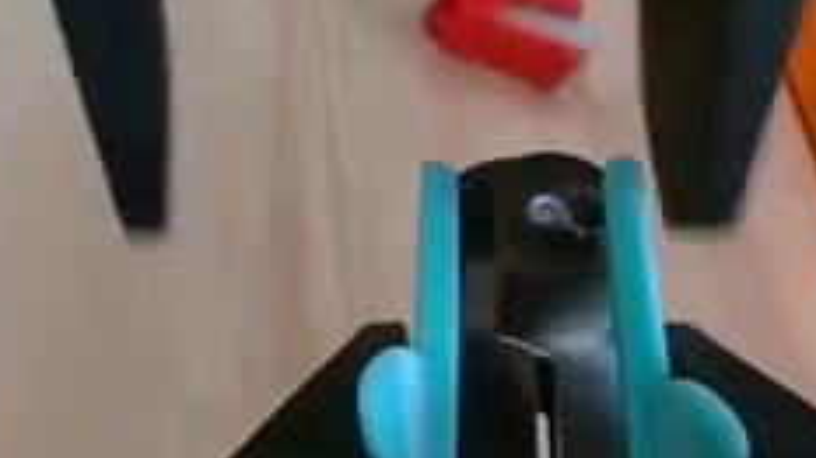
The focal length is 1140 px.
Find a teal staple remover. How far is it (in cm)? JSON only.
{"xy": [562, 456], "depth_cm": 8.9}
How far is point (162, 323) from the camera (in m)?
0.210
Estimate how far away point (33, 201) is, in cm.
21.5
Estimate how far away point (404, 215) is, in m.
0.248
